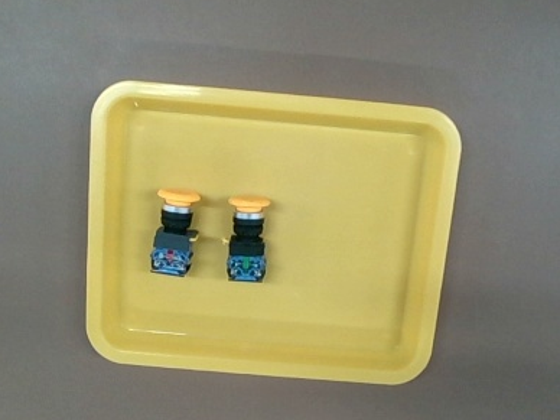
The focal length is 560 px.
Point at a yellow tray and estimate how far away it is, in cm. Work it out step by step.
Position in the image: (273, 101)
Opposite edges: (88, 219), (446, 249)
Apparent size = sqrt((446 - 88)^2 + (249 - 219)^2) = 359 px
True size ≈ 33.4 cm
Depth = focal length * true size / apparent size = 560 * 33.4 / 359 = 52.1 cm
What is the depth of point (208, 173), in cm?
53.4
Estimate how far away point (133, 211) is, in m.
0.540
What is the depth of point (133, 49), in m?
0.512
